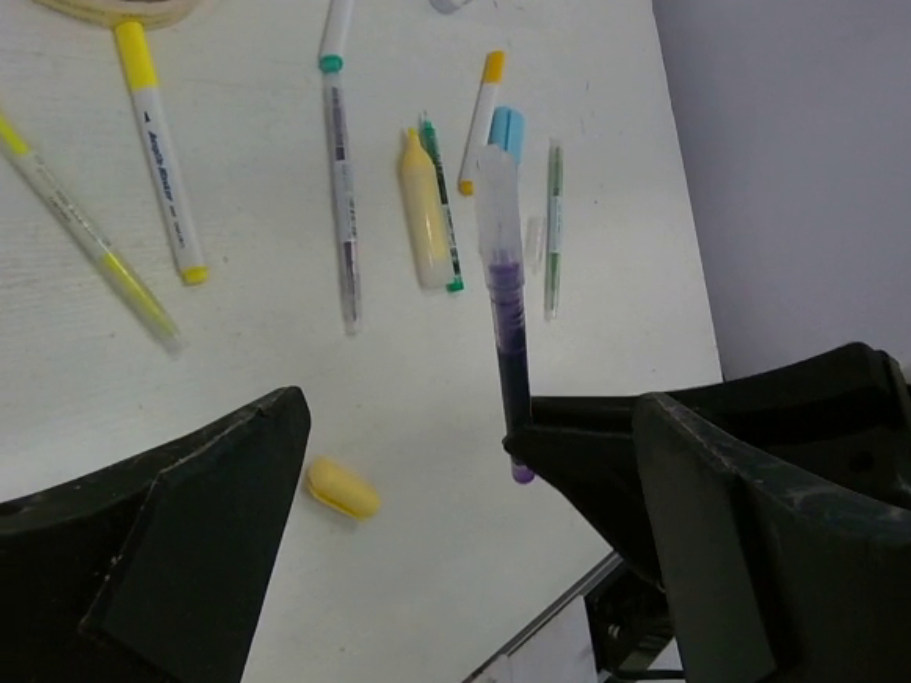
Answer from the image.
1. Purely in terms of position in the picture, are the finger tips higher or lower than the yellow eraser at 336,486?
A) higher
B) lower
A)
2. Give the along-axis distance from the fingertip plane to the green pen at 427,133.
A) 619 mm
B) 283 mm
B)
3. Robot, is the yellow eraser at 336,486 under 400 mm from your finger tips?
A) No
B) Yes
B)
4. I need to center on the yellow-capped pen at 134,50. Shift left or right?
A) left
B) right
A)
